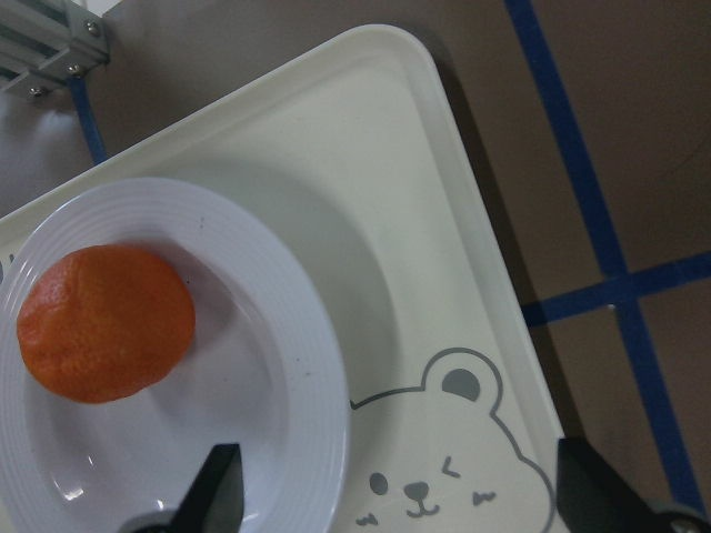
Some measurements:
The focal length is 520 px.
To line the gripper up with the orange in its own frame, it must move 29 mm up.
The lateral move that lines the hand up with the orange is 116 mm left.
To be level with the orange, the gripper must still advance 58 mm.
